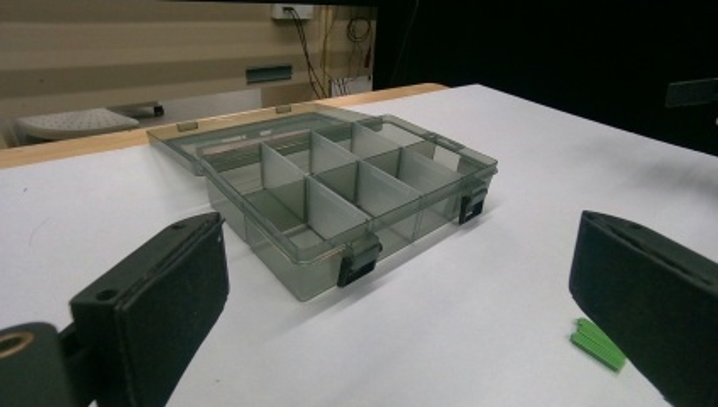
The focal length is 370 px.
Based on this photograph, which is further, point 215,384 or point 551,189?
point 551,189

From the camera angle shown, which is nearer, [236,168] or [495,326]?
[495,326]

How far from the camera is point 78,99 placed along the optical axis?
114.8cm

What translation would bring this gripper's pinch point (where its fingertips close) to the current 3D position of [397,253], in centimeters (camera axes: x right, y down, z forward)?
(1.7, 2.7, 14.1)

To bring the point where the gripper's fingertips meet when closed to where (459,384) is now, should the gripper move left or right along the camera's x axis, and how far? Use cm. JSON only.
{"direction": "right", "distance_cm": 3.9}

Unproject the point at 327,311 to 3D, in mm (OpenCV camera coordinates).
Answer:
(-18, 60, 206)

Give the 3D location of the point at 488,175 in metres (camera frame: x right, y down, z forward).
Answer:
(0.104, -0.023, 0.297)

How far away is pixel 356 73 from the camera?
1.81m

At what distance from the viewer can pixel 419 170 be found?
0.992 ft

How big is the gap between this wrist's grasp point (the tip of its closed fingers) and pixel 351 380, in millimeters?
97

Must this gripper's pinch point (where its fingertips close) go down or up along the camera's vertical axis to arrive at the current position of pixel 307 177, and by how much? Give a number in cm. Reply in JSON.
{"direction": "up", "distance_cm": 2.5}

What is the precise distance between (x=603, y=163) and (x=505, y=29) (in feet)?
2.71

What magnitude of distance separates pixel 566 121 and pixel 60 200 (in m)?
0.62

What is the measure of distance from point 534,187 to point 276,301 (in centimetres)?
27.6

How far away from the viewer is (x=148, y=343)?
59 mm

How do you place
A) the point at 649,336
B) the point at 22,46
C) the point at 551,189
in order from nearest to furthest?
the point at 649,336 → the point at 551,189 → the point at 22,46

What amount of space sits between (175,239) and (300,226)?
0.640 feet

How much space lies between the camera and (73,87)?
1.12 meters

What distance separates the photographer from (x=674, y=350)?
6.5 cm

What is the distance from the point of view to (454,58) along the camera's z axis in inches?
50.52

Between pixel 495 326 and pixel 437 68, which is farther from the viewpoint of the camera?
pixel 437 68

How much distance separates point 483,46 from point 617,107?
45.4 cm

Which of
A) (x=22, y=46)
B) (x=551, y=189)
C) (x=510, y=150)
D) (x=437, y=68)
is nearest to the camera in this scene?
(x=551, y=189)

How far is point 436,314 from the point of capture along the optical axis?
212 mm

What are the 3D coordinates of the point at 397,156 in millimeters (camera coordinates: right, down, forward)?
(32, -39, 309)

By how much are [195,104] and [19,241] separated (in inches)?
78.29

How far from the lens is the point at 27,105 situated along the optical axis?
107.4cm
